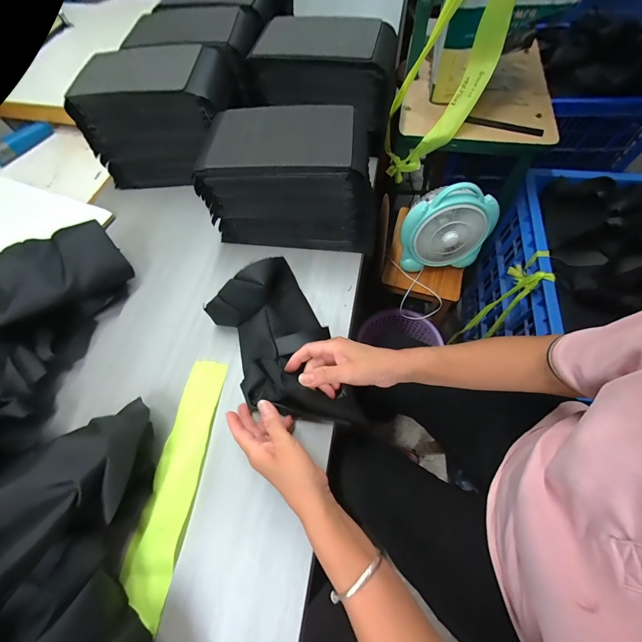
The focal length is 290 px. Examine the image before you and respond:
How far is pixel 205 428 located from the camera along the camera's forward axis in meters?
0.417

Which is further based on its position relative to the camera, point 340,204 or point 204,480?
point 340,204

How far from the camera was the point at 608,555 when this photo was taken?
217 mm

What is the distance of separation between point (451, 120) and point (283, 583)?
874 millimetres

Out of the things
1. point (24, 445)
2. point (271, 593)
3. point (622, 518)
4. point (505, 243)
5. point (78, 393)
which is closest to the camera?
point (622, 518)

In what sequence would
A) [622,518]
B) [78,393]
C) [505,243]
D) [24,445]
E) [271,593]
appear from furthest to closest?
[505,243] > [78,393] > [24,445] > [271,593] > [622,518]

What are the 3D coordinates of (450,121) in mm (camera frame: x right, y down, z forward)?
(286, -440, 646)

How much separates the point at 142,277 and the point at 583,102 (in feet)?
5.068

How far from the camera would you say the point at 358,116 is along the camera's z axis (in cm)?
49.5

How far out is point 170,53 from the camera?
561 millimetres

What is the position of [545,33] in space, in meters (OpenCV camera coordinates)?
(0.825, -1.056, 1.077)

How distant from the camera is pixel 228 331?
0.482 m

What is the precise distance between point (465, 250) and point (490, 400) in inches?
18.73

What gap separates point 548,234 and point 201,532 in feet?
2.944

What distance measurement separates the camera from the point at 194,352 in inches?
18.88

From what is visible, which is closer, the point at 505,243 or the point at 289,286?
the point at 289,286

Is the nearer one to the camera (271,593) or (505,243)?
(271,593)

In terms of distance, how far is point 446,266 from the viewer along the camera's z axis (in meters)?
0.848

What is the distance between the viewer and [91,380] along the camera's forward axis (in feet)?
1.514

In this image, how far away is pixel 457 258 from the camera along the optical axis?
2.705ft

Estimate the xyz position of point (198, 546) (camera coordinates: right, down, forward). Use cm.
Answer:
(-14.9, 27.6, 35.8)

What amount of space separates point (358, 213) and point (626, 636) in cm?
50.2

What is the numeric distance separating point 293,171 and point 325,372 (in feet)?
0.961
